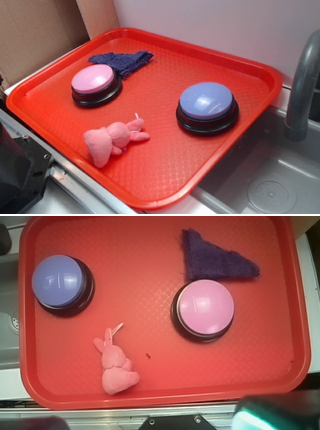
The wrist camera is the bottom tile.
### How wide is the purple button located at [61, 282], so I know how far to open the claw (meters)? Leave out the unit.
0.083

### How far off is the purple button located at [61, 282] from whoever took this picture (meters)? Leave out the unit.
0.302

